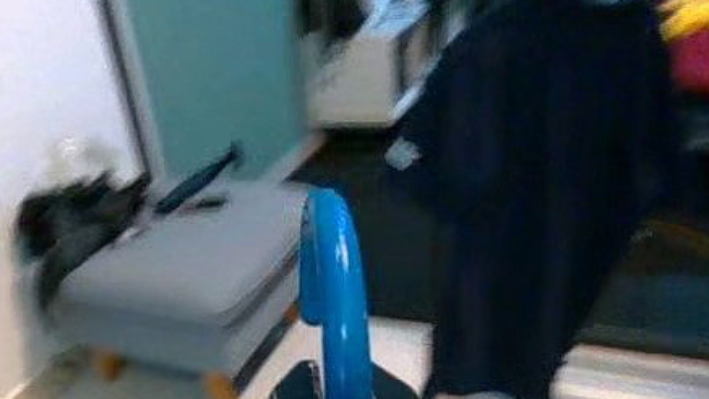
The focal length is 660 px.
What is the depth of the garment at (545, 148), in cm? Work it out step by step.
Actual size ~ 49.9 cm
Endpoints: (438, 320), (637, 1)
Size in the image = sqrt((637 - 438)**2 + (320 - 1)**2) = 376 px
Distance from the camera = focal length * actual size / size in the image = 660 * 49.9 / 376 = 87.6 cm
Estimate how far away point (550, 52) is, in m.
0.826
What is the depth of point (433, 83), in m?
0.823
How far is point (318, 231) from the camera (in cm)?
9.6
